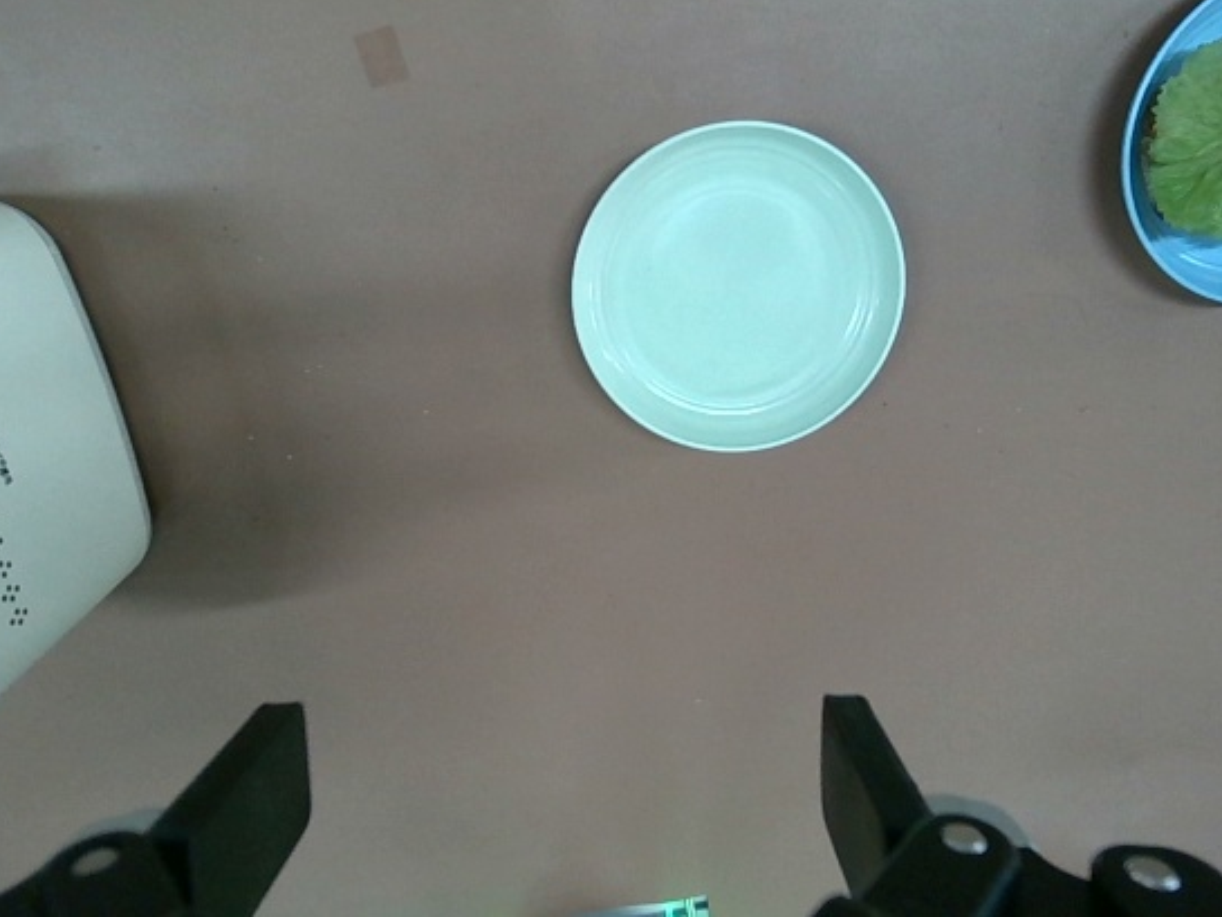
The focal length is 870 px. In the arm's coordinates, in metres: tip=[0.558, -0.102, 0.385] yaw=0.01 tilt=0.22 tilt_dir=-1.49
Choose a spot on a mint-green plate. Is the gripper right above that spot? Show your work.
Mint-green plate: pixel (741, 256)
Where the gripper would land: (597, 305)
Error right in the image ≈ 0.087 m
Error up in the image ≈ 0.026 m
Image right, in the arm's axes = (cos(yaw), sin(yaw)) = (cos(0.01), sin(0.01)) = (1.000, 0.010)
Image up, in the arm's axes = (-sin(yaw), cos(yaw)) = (-0.010, 1.000)
Move = error right × image right + error up × image up = 0.087 × (1.000, 0.010) + 0.026 × (-0.010, 1.000) = (0.087, 0.027) m
New position = tip + move = (0.558, -0.102) + (0.087, 0.027) = (0.645, -0.075) m
Distance to move = √(0.087² + 0.027²) = 0.091 m
Lined up (within 0.02 m)? 0.091 ≥ 0.02, so no
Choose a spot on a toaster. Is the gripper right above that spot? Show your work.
Toaster: pixel (23, 496)
Where the gripper would land: (597, 305)
Error right in the image ≈ -0.293 m
Error up in the image ≈ -0.068 m
Image right, in the arm's axes = (cos(yaw), sin(yaw)) = (cos(0.01), sin(0.01)) = (1.000, 0.010)
Image up, in the arm's axes = (-sin(yaw), cos(yaw)) = (-0.010, 1.000)
Move = error right × image right + error up × image up = -0.293 × (1.000, 0.010) + (-0.068) × (-0.010, 1.000) = (-0.292, -0.071) m
New position = tip + move = (0.558, -0.102) + (-0.292, -0.071) = (0.266, -0.173) m
Distance to move = √((-0.292)² + (-0.071)²) = 0.301 m
Lined up (within 0.02 m)? 0.301 ≥ 0.02, so no
